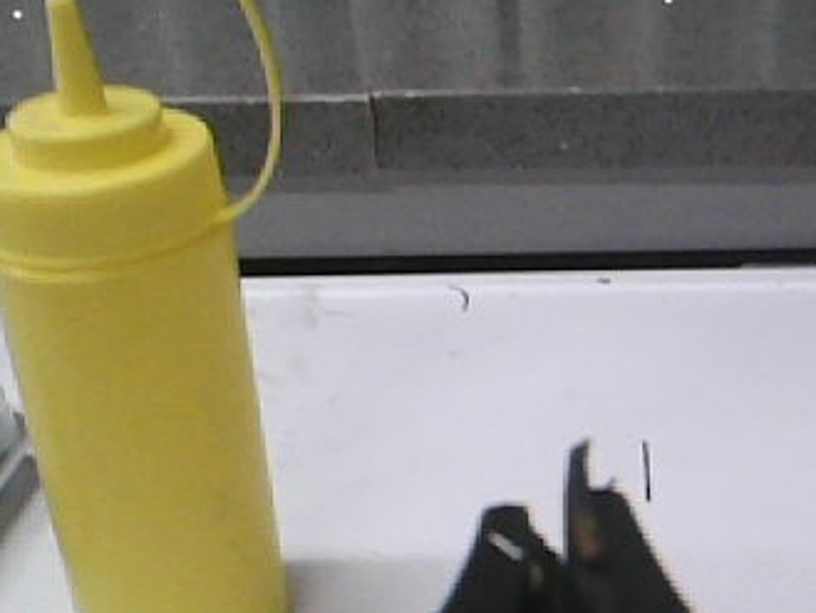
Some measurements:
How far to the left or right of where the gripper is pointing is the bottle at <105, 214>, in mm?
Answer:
111mm left, more or less.
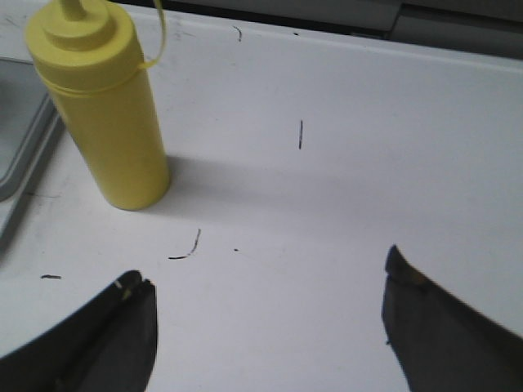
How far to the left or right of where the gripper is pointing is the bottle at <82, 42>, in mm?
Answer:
101mm left, more or less.
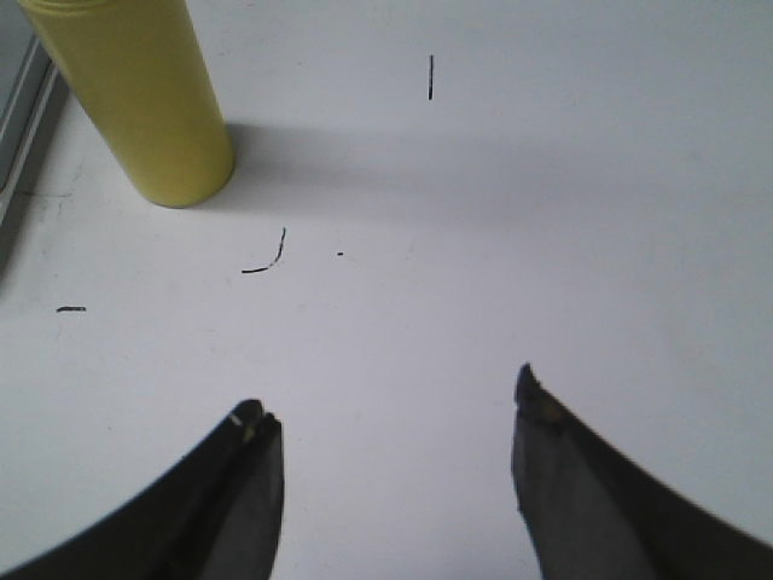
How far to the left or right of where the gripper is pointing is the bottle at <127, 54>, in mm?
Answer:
110mm left, more or less.
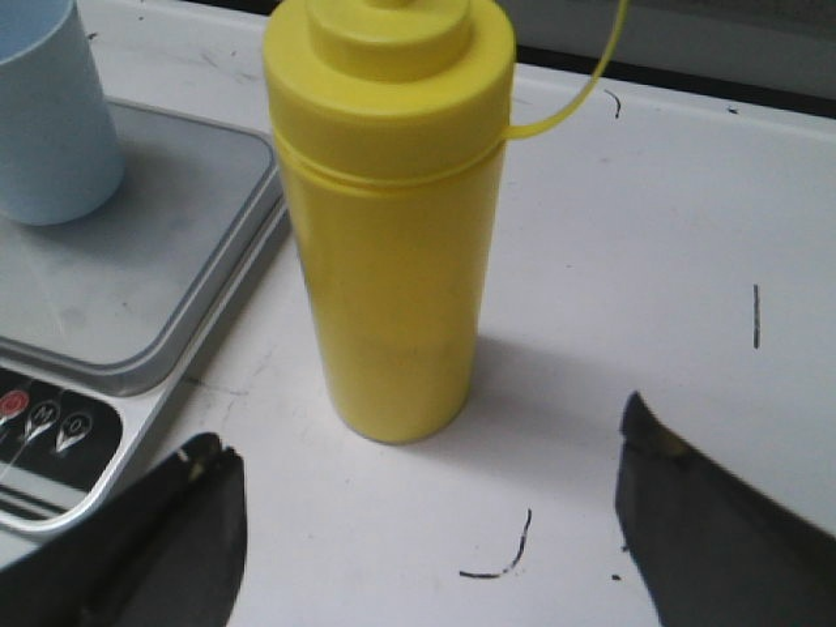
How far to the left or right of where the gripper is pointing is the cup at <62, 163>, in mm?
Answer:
146mm left, more or less.
